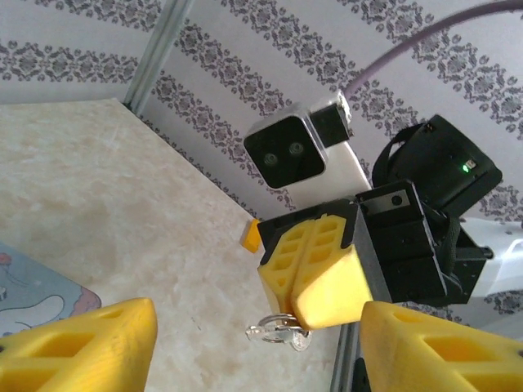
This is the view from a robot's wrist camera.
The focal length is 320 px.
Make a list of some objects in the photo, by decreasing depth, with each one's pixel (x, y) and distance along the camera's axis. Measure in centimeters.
- cartoon mouse pad: [32, 294], 27.6 cm
- yellow plastic block: [278, 275], 15.2 cm
- yellow plastic block: [331, 288], 13.6 cm

